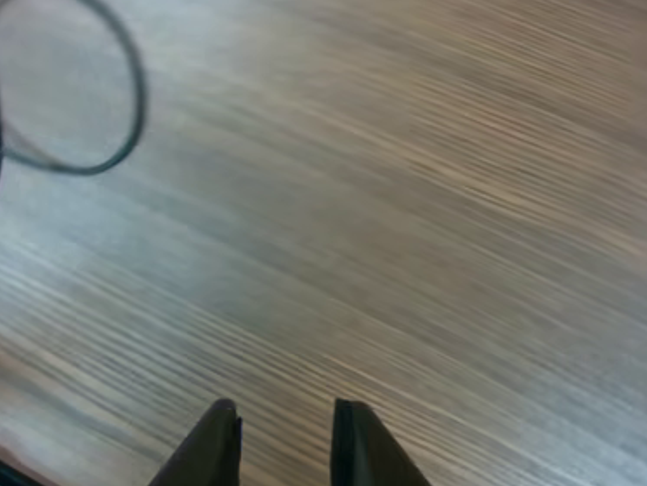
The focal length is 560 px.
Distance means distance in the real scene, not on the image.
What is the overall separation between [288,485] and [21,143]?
0.28m

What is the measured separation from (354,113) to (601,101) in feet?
0.36

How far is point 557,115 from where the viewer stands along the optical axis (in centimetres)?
25.8

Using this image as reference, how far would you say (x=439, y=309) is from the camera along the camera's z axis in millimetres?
306

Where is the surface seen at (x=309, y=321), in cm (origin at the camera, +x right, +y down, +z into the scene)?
(-0.9, 4.6, 32.9)

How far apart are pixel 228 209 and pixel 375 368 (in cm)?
12.5

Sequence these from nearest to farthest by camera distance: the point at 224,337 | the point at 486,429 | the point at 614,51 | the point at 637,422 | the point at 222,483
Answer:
the point at 222,483
the point at 614,51
the point at 637,422
the point at 486,429
the point at 224,337

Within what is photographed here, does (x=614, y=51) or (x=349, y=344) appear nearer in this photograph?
(x=614, y=51)

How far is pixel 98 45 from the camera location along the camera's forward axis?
1.002 feet

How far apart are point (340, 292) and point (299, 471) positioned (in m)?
0.13

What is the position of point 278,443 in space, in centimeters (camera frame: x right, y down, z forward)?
(-3.0, 12.9, 36.7)

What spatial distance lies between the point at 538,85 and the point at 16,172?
31.0 centimetres

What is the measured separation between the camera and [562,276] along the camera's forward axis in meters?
0.28

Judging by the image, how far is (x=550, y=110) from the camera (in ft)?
0.85

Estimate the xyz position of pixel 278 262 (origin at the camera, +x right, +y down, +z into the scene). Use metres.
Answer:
(-0.026, 0.011, 0.322)

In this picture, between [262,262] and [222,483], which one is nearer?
[222,483]

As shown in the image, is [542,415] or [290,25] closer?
[290,25]

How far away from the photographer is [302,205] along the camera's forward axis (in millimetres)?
306

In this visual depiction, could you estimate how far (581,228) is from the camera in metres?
0.27

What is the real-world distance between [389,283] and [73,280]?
21.0 centimetres

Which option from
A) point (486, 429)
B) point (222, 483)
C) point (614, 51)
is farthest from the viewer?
point (486, 429)

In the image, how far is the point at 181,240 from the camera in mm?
334

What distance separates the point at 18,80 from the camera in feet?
1.07
